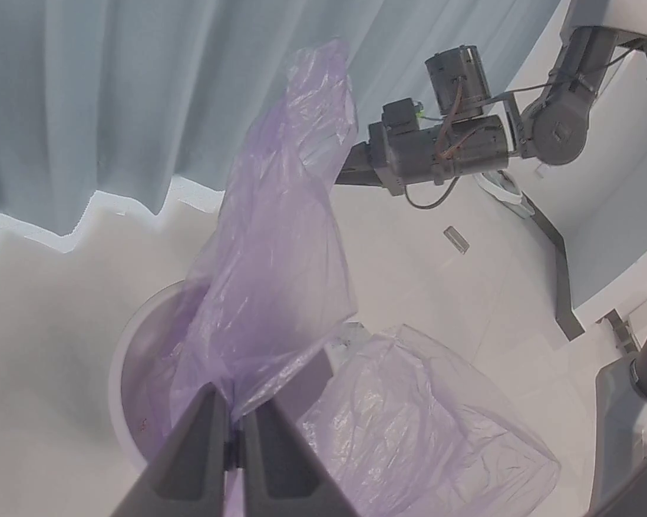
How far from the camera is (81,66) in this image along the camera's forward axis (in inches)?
10.10

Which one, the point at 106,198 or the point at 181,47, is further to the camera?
the point at 106,198

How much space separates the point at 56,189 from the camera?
342mm

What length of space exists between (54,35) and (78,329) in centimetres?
42.9

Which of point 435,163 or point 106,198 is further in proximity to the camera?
point 106,198

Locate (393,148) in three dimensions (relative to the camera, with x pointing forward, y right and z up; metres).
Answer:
(0.315, 0.077, 0.111)

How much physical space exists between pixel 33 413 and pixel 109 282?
0.826ft

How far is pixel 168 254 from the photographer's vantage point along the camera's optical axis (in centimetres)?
54.5

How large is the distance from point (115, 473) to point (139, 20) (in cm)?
62.6

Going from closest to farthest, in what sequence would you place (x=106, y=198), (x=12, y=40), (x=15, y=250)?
(x=12, y=40), (x=15, y=250), (x=106, y=198)

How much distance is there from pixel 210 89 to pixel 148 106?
0.450 ft

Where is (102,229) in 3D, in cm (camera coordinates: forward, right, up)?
(48.6, -42.3, 4.9)

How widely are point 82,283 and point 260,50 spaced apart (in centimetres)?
50.8

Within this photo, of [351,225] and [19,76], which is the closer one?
[19,76]

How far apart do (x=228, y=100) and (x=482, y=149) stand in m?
0.415

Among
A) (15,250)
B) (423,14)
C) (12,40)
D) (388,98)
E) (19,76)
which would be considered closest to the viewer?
(12,40)

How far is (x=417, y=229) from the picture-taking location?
109.2 cm

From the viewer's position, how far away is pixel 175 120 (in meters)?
0.387

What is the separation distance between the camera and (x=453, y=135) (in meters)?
0.294

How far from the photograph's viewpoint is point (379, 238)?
37.06 inches

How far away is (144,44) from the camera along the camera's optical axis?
295 millimetres

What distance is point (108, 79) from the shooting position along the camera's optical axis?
0.315m

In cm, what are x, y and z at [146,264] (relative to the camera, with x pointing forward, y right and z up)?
(50.8, -32.7, -1.7)
